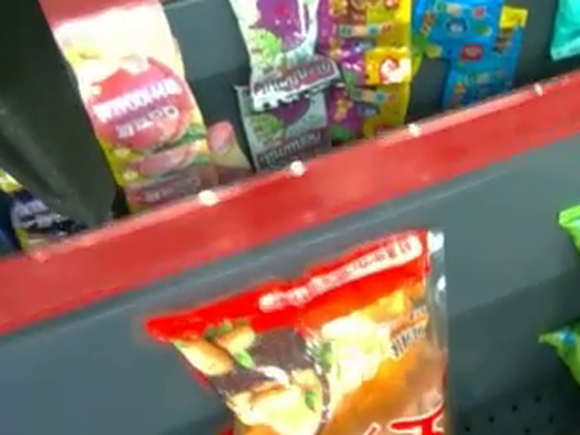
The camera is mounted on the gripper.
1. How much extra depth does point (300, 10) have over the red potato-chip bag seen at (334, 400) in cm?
32.2 centimeters
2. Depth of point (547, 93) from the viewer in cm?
38.3 centimeters
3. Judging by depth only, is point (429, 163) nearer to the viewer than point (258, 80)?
yes
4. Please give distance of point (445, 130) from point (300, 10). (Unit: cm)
37.2 centimeters
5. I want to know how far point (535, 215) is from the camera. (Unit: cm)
41.5 centimeters
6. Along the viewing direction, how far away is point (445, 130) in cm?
37.8 centimeters
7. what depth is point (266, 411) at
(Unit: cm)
36.6 centimeters
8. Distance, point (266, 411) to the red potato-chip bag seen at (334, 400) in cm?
3.9 centimeters
